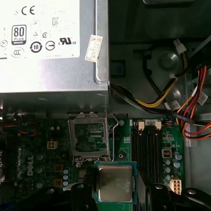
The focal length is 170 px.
What's the distance to the white label at (x=25, y=30) from the camera position (centimeters)? Round it. Answer in JSON. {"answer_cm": 10}
How far do you reckon the grey power supply at (x=30, y=75) is from the spot at pixel (x=152, y=94) (centimeters)? Round it. Answer in JSON. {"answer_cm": 18}
distance from camera to the spot at pixel (x=37, y=45) (centimeters)? Round it. Answer in JSON. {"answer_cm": 10}
How far is the green board at (x=30, y=165) away from the flat square silver-topped cpu at (x=115, y=183) (centimeters)? Round it. Answer in JSON. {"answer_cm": 14}
Between the green board at (x=30, y=165) and the small printed sticker at (x=94, y=49), which is at greater depth? Answer in JSON. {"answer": "green board"}
Quick one: depth of the spot at pixel (x=60, y=175) (centimeters)? Round it. Answer in JSON. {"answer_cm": 22}
Which lies at a shorter distance from the camera: the flat square silver-topped cpu at (x=115, y=183) or the spot at pixel (x=78, y=187)? Answer in JSON. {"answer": "spot at pixel (x=78, y=187)"}
